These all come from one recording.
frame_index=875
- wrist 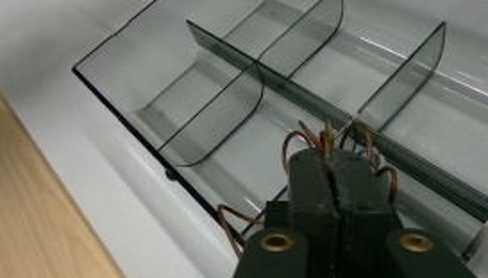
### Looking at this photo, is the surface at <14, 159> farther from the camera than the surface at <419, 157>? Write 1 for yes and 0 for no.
1

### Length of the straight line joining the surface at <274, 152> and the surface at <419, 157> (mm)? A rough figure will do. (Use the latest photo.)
64 millimeters

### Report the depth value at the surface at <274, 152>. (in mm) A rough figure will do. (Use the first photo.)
180 millimeters

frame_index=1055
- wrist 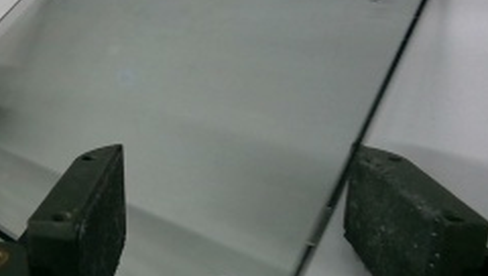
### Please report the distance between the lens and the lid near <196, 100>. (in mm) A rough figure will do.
156 millimeters

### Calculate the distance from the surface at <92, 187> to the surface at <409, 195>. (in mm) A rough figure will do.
52 millimeters

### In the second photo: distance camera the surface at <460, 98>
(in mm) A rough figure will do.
118 millimeters

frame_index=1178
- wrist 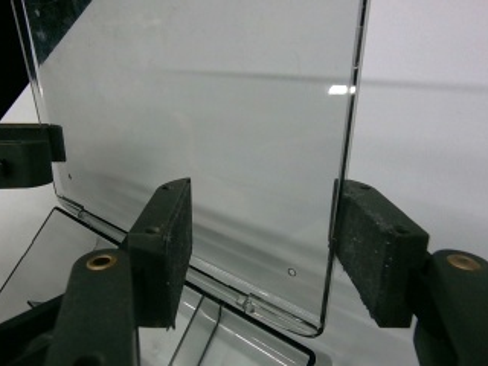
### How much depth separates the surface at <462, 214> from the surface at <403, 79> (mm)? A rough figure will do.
45 millimeters

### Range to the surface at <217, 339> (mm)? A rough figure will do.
171 millimeters

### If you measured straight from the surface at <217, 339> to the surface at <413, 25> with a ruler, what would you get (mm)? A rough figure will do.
224 millimeters

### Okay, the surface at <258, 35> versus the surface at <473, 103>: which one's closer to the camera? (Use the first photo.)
the surface at <473, 103>

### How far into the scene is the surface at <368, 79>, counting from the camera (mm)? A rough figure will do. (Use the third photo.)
209 millimeters

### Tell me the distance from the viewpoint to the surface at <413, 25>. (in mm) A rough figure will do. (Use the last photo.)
214 millimeters

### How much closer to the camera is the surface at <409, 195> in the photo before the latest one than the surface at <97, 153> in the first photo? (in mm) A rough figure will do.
152 millimeters

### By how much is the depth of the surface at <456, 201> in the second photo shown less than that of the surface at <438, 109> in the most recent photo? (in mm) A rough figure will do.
109 millimeters

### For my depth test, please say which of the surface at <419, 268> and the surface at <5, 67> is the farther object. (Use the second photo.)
the surface at <5, 67>

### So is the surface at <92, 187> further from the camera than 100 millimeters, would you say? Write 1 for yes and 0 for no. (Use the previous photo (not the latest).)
0

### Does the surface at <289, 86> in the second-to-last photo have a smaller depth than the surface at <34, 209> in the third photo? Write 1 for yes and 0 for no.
1

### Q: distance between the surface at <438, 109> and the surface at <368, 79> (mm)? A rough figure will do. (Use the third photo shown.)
46 millimeters

